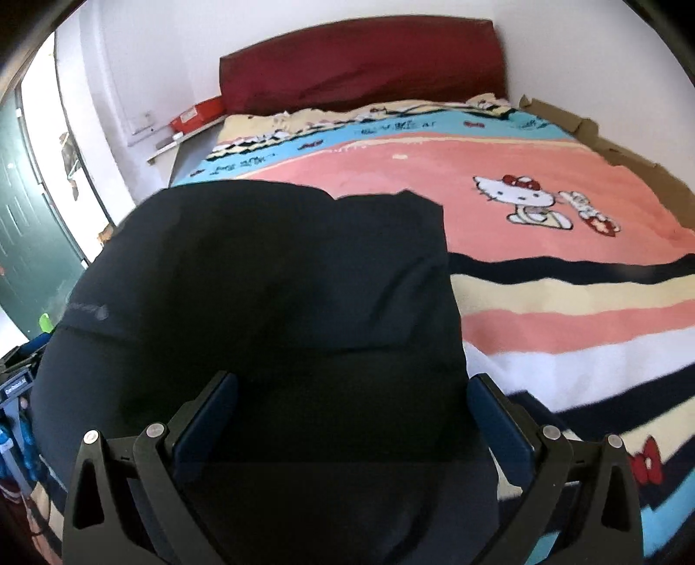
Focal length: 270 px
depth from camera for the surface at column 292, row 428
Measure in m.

0.104 meters

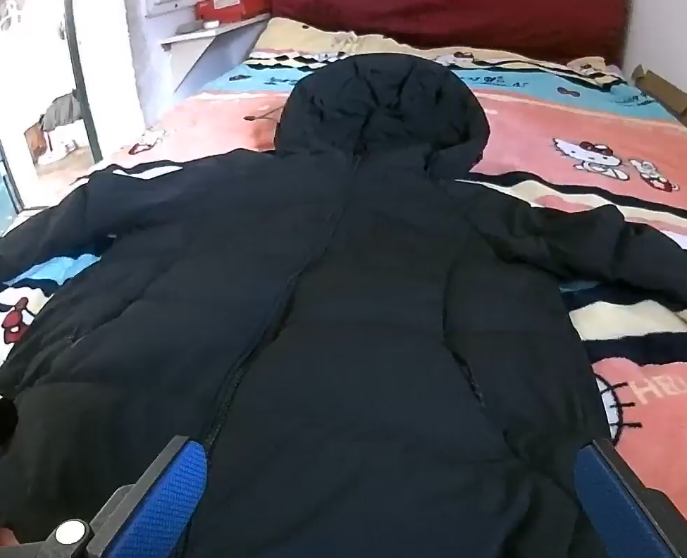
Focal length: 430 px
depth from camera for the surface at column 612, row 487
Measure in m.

0.074 meters

